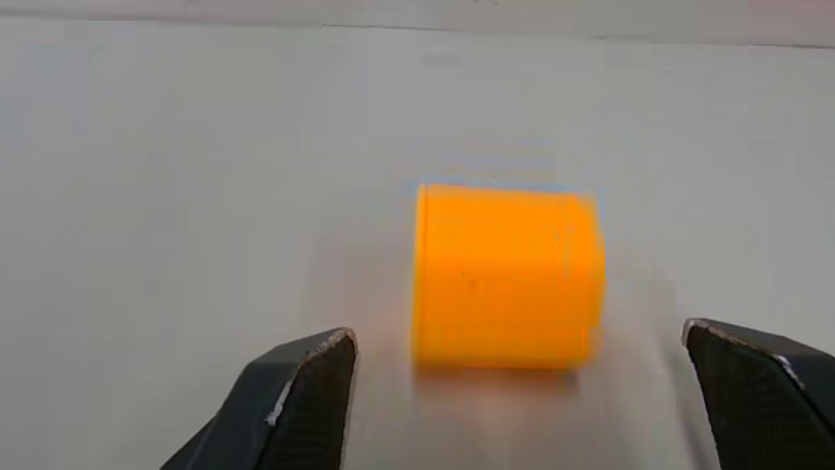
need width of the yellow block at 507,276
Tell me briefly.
Around 3.2 cm, I'd say.
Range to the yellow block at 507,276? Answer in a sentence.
That's 9.6 cm.
